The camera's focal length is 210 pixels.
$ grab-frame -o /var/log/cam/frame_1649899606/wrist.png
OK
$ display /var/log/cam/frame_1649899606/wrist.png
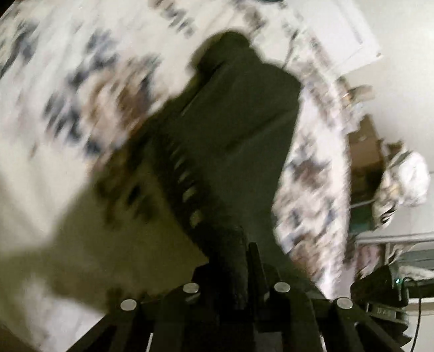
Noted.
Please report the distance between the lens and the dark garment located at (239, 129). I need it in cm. 32.4 cm
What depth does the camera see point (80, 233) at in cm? 17.1 cm
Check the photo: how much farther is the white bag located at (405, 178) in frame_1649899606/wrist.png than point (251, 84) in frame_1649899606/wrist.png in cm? 86.6 cm
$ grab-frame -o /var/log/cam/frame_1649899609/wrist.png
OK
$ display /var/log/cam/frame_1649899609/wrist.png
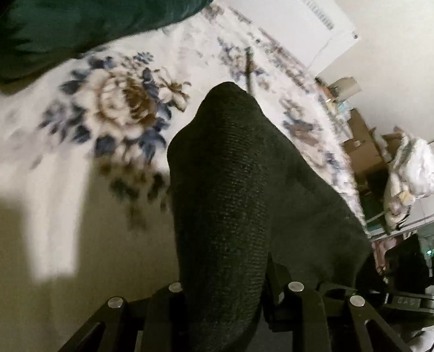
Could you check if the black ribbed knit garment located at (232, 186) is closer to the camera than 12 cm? Yes
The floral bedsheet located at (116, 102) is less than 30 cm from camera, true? Yes
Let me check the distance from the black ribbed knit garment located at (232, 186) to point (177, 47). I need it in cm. 35.7 cm
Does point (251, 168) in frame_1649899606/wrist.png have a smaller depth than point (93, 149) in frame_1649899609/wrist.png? No
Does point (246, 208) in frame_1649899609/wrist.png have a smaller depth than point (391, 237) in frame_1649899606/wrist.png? Yes
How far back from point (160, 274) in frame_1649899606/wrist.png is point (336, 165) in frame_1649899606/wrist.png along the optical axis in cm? 45.7 cm
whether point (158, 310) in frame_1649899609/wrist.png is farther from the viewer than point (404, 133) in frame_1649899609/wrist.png No
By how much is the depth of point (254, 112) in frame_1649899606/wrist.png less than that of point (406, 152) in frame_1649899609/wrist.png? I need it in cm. 71.4 cm
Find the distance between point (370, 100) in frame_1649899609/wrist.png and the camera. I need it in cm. 125.6 cm
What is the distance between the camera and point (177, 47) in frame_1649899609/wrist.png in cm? 32.2 cm
